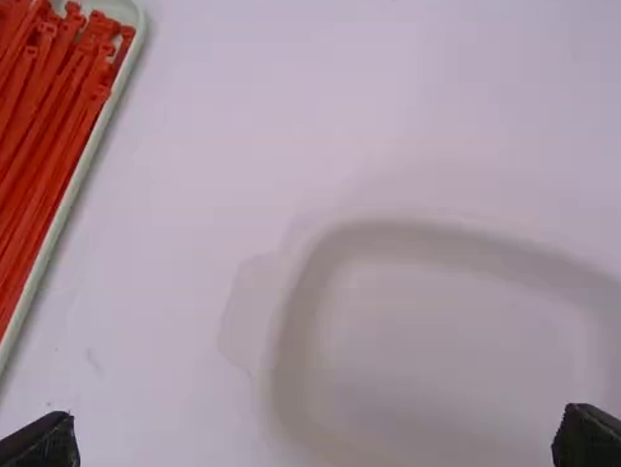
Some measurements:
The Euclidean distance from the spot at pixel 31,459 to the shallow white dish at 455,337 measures 23cm.
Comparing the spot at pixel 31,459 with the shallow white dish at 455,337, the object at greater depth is the shallow white dish at 455,337.
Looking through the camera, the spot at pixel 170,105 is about 35cm away.
